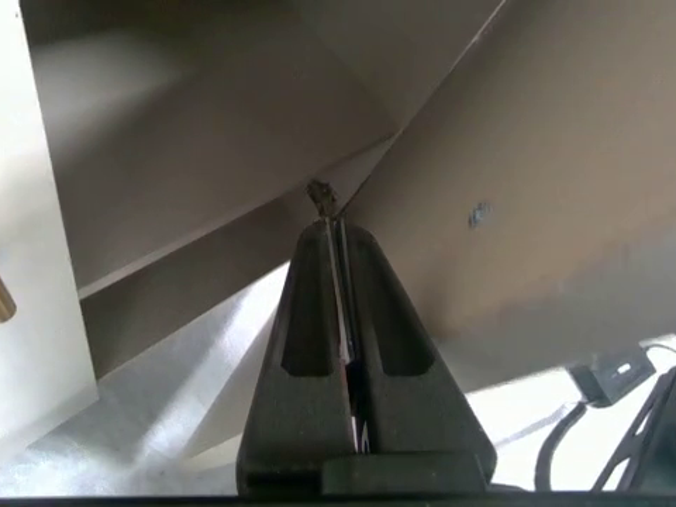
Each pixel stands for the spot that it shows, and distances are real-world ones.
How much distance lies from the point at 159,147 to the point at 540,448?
2.768 feet

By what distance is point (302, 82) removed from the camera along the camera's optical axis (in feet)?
1.56

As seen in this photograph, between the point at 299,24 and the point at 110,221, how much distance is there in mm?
319

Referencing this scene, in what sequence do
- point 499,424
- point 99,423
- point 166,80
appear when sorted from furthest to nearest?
point 499,424, point 99,423, point 166,80

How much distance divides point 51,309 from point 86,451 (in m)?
0.38

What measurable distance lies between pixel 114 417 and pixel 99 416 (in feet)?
0.07

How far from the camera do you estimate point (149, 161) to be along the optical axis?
1.196 ft

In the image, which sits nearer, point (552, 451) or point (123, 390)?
point (123, 390)

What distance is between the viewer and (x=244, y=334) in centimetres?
73.0

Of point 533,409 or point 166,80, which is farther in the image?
point 533,409

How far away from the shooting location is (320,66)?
49.9 centimetres

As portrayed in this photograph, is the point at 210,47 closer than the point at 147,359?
Yes

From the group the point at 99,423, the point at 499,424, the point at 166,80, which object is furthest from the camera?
the point at 499,424

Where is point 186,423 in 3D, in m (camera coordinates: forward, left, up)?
(0.639, 0.218, -0.243)

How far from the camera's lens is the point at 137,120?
0.37 meters

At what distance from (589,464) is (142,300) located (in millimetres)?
856

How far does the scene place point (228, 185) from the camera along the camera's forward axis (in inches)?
15.43

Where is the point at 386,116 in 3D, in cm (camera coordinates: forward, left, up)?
(51.1, -5.2, 15.0)

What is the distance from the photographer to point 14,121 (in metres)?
0.16

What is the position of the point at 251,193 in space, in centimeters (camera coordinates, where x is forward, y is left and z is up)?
(40.0, 7.7, 5.2)

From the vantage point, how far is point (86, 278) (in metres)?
0.31

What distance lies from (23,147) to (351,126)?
356 millimetres

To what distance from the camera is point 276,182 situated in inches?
16.43
